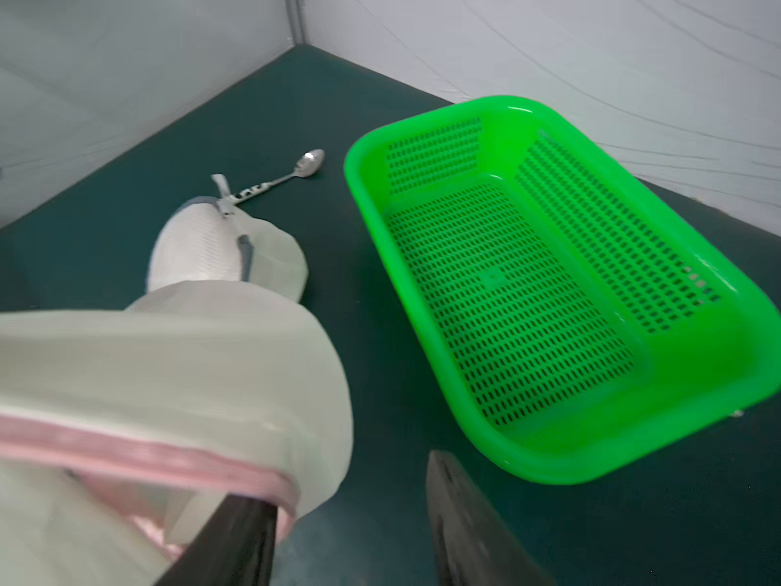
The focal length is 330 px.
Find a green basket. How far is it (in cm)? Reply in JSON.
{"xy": [598, 336], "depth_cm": 36.4}
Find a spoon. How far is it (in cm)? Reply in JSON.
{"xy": [309, 163], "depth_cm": 52.5}
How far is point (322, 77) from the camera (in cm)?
69.6
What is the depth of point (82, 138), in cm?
55.6
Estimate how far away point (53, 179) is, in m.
0.55
